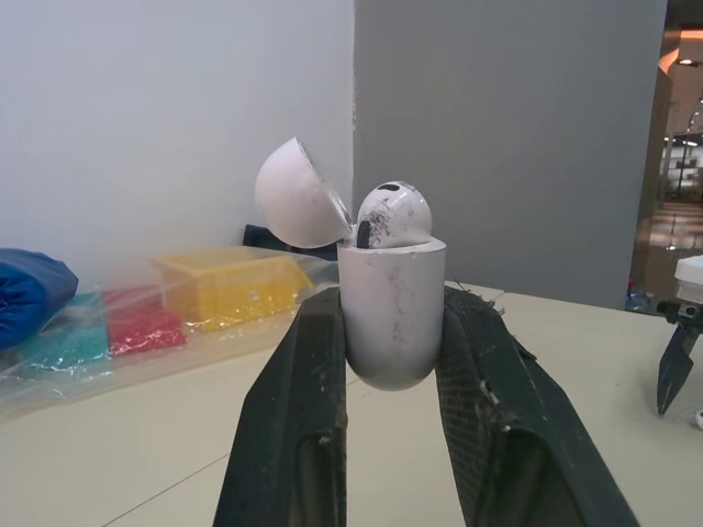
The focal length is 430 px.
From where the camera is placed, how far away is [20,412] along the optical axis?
0.32 m

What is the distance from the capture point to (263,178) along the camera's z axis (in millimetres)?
82

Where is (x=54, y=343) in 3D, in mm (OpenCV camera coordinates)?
(-283, 75, 404)

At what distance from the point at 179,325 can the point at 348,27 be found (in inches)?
28.59

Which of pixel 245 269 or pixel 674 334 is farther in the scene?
pixel 245 269

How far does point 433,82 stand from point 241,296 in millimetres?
567

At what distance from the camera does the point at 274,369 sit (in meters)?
0.07

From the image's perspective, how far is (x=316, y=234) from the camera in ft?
0.27

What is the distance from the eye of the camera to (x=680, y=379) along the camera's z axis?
1.009ft

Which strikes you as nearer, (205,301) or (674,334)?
(674,334)

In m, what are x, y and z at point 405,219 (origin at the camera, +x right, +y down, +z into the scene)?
(0.010, -0.008, 0.079)

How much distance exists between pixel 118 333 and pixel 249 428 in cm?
43.5

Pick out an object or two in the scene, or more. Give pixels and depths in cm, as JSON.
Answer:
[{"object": "white rounded plastic earbud case", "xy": [390, 318], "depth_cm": 7.7}]

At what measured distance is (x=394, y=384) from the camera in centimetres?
8.1

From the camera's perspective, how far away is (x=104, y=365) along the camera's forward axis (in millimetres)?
387

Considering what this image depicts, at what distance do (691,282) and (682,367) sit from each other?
0.06m

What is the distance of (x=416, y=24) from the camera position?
2.670 ft

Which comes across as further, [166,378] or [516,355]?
[166,378]
